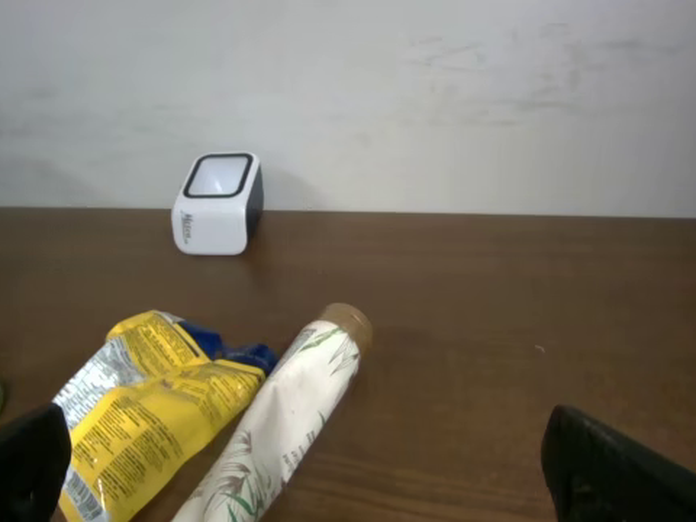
the depth at the point at <322, 458> in centimeters? Roughly is fine. Write numbers in words.
Answer: thirty centimetres
Estimate depth: the point at <52, 28>. Use centimeters. Roughly is fine. Write numbers in words.
Answer: fifty-seven centimetres
Give me the range from the camera to the point at <506, 209>. Use centimeters. Roughly is fine. Write numbers in words.
Answer: sixty-one centimetres
How far back from the lens is the point at <164, 199> in centimeters? Roughly is fine. Write numbers in words.
Answer: sixty-seven centimetres
Please estimate how far the point at <164, 199> lies from the point at <52, 28>. Use centimeters. Roughly is fine. Write numbers in words.
Answer: twenty-six centimetres
What's the range from the camera to the point at <379, 116> in centimeters? Roughly is fine. Write numbers in words.
Answer: fifty-eight centimetres
Give the depth of the point at <125, 363> relative to the camera. Use centimeters. Roughly is fine. Write numbers in words.
Answer: thirty-two centimetres
